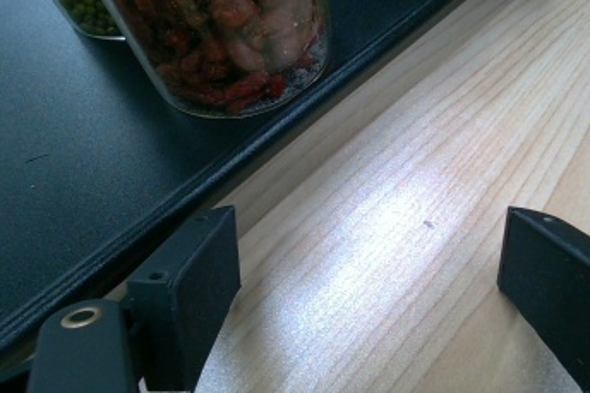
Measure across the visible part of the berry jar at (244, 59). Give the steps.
Real size ≈ 5.8 cm
Opposite edges: (139, 59), (326, 59)
Size in the image = 326 - 139 = 187 px
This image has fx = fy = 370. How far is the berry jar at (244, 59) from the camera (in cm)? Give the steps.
Depth = focal length · real size / size in the image = 370 · 5.8 / 187 = 11.5 cm
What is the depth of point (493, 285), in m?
0.103
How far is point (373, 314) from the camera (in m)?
0.101
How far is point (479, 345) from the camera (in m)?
0.095
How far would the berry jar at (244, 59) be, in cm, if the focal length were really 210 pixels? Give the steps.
Depth = focal length · real size / size in the image = 210 · 5.8 / 187 = 6.5 cm
